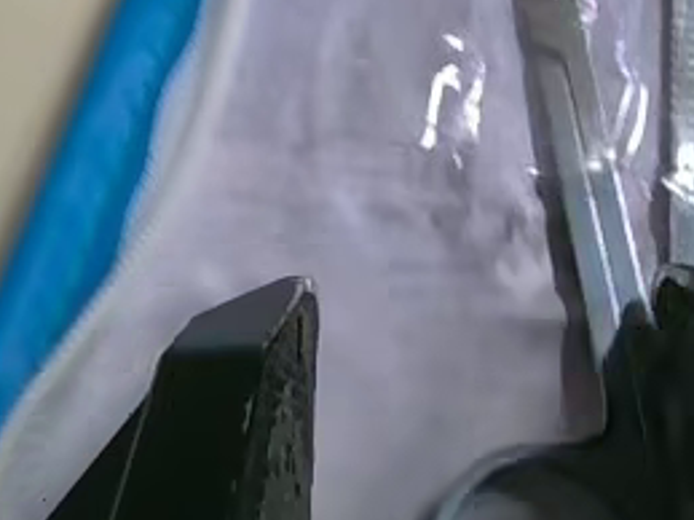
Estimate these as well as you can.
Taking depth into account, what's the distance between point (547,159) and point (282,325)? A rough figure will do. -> 2 inches.
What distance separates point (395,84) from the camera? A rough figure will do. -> 5 inches.
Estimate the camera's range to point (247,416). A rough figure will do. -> 3 inches.
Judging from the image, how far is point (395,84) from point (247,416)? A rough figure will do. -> 3 inches.
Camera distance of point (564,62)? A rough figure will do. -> 5 inches.
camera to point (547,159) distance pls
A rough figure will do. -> 5 inches.
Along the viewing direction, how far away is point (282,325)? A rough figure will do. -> 3 inches.
